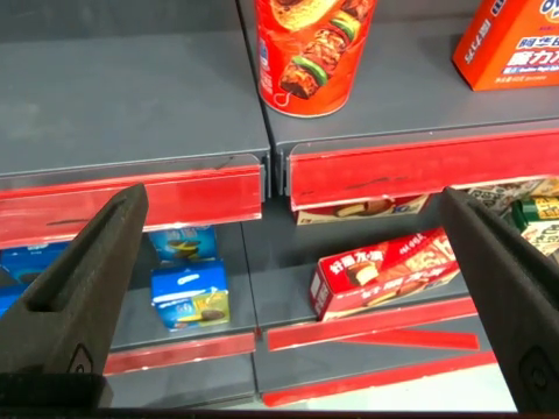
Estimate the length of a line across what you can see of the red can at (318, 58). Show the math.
Actual size ≈ 6.1 cm
Edges: (260, 58), (359, 58)
Apparent size = 359 − 260 = 99 px
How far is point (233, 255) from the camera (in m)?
0.657
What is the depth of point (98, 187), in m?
0.237
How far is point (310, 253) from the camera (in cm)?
66.4
